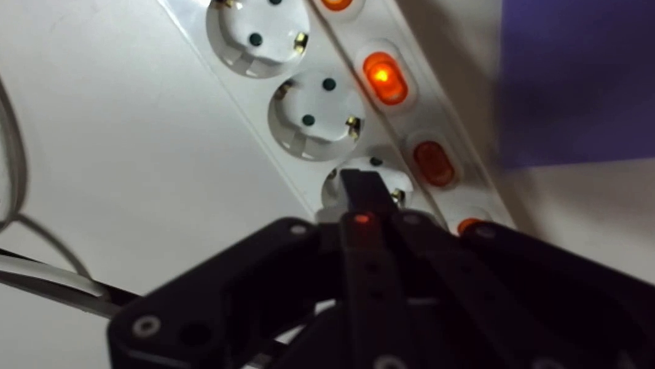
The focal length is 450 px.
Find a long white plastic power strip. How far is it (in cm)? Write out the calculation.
Pixel: (279, 45)
Edges: (246, 121), (400, 12)
Size in pixels = sqrt((400 - 246)**2 + (121 - 12)**2) = 189 px
Real size ~ 7.4 cm
Depth = focal length * real size / size in pixels = 450 * 7.4 / 189 = 17.6 cm
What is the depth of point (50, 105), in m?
0.244
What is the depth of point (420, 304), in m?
0.096
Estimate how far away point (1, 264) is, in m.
0.261
